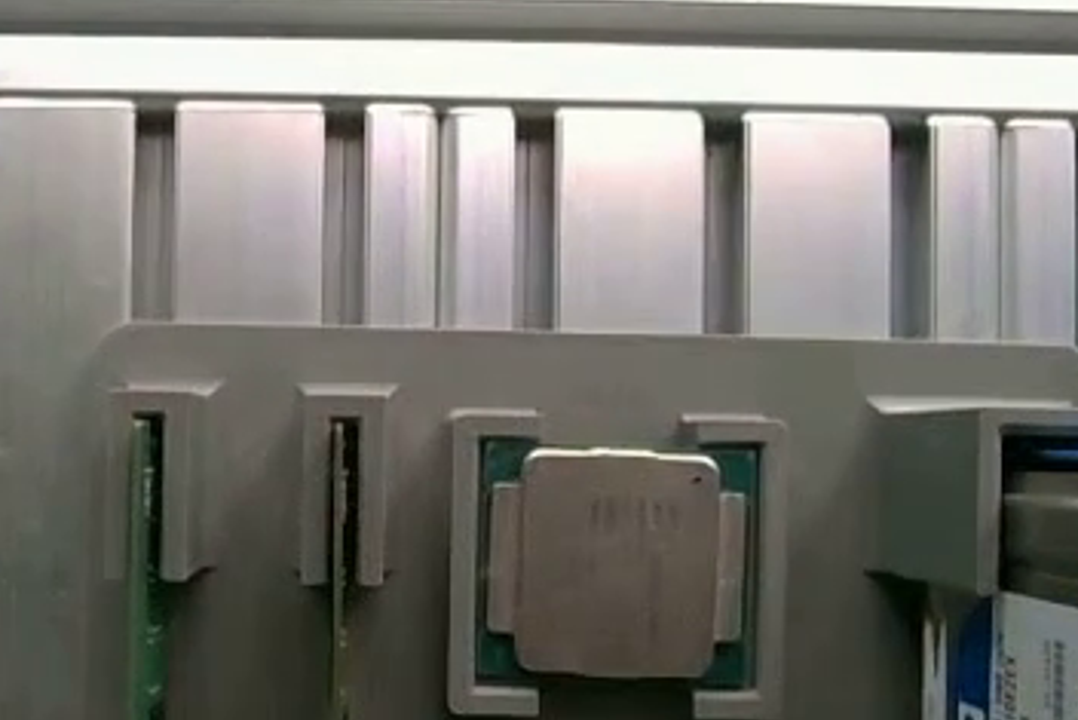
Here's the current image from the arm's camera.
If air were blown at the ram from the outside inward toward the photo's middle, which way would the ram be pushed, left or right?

Right.

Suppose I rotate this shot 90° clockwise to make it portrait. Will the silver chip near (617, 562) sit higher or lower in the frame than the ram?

Lower.

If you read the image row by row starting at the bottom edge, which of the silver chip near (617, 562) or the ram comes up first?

The ram.

